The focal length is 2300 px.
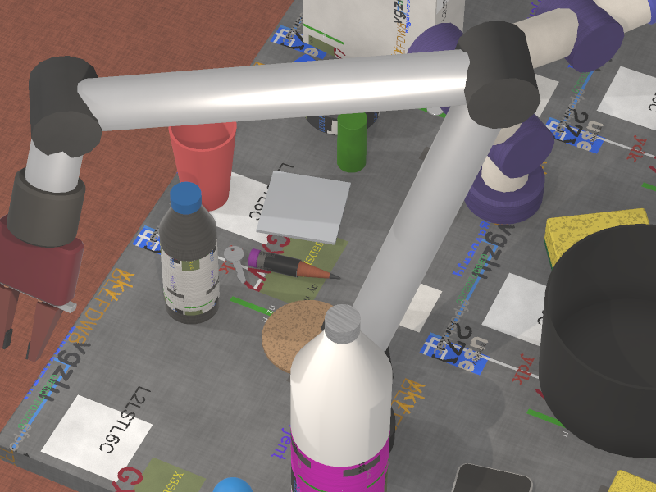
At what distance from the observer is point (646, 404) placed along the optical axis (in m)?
2.134

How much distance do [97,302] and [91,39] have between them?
1.421 metres

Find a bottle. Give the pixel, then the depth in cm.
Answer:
(340,409), 194.8 cm

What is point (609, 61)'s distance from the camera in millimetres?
2538

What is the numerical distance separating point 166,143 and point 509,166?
4.271 feet

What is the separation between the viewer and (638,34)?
2566 mm

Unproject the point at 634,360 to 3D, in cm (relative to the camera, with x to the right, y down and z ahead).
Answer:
(30.3, 11.3, 227.4)

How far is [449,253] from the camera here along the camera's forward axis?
236.3 centimetres

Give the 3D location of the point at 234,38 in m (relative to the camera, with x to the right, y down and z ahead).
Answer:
(-0.149, -0.332, 3.683)

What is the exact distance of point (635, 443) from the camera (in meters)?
2.186

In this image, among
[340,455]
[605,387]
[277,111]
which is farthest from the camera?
[605,387]

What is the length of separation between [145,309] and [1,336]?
293 mm

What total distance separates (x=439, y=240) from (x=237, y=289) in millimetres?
413

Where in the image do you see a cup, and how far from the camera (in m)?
(205, 158), 2.319 m

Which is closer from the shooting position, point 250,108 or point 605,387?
point 250,108

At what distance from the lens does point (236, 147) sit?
8.051 feet

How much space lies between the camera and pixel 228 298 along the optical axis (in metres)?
2.324

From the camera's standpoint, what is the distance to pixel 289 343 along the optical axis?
228.4 cm

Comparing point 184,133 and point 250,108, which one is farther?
point 184,133
